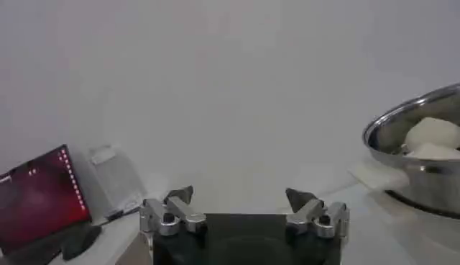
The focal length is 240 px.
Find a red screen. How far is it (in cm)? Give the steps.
Location: (36, 205)
Edge pixels: (20, 165), (49, 235)
Size in the image = √((49 − 20)² + (235 − 165)²) = 76 px
Real size ≈ 24.2 cm
Distance from the camera = focal length × real size / size in the image = 240 × 24.2 / 76 = 76.4 cm
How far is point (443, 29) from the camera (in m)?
0.542
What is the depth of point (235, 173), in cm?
70.6
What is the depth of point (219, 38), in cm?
62.3
